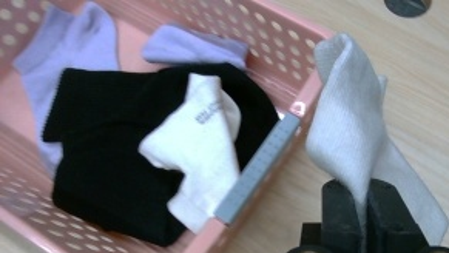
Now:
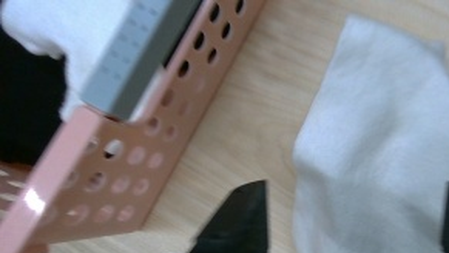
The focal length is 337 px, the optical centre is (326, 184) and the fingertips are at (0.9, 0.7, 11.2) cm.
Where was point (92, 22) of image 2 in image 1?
[204, 156]
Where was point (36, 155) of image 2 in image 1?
[147, 233]
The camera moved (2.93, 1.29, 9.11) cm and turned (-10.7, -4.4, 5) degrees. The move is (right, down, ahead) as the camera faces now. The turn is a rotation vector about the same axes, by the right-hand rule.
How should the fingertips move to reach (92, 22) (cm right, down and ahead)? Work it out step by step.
Match in image 1: (204, 156)
Lens distortion: small
Without the rotation = (204, 156) rotated by (10.7, 4.4, -5) degrees = (225, 102)
Parallax in x = 225 - 92 = 133 px
Pixels from centre = 225 - 326 = -101 px
Depth = (focal length · move right - pixels from centre · move ahead) / parallax = (337 · 2.93 - (-101) · 9.11) / 133 = (987.41 - (-920.11)) / 133 = 1907.52 / 133 = 14.3 cm
Right of the camera = (x - centre x) · depth / focal length = (92 - 326) · 14.3 / 337 = -9.9 cm
Down from the camera = (y - centre y) · depth / focal length = (22 - 184) · 14.3 / 337 = -6.9 cm
From the fingertips = (right, down, depth) - fingertips = (-9.9, -6.9, 14.3) - (0.9, 0.7, 11.2) = (-10.8, -7.6, 3.1) cm
Between the fingers? no
